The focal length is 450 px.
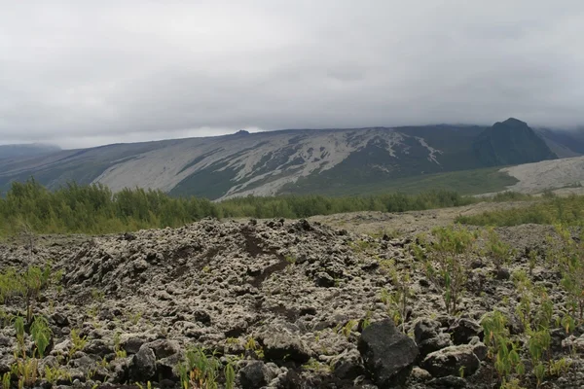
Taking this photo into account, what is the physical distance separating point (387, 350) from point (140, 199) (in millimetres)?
24449

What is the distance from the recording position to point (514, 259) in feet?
36.3

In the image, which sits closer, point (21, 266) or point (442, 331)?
point (442, 331)

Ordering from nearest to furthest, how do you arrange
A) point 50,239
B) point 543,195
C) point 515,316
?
point 515,316 < point 50,239 < point 543,195

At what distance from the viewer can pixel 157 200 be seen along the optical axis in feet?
94.6

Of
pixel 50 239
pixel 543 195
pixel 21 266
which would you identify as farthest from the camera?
pixel 543 195

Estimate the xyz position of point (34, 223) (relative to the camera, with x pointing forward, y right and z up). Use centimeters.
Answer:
(2123, -1217, -136)

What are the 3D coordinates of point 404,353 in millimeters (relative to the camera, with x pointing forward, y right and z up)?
(4848, 1213, -1717)

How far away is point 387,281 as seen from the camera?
8.76 meters

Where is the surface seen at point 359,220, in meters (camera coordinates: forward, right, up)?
(27.36, 4.12, -1.57)

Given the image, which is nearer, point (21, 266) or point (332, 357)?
point (332, 357)

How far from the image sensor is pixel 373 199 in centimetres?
4534

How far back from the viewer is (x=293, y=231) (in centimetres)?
1204

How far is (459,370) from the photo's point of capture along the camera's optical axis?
4738 millimetres

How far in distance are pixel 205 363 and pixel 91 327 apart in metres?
3.16

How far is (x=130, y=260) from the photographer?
10281 millimetres

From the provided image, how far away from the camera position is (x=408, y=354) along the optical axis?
4.85 metres

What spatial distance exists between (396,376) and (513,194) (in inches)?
1858

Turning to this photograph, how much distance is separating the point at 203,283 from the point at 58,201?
1864cm

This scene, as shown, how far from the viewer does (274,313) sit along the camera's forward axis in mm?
7336

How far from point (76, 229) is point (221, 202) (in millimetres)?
20581

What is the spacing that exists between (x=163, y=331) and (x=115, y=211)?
67.5ft

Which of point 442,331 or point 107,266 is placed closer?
point 442,331
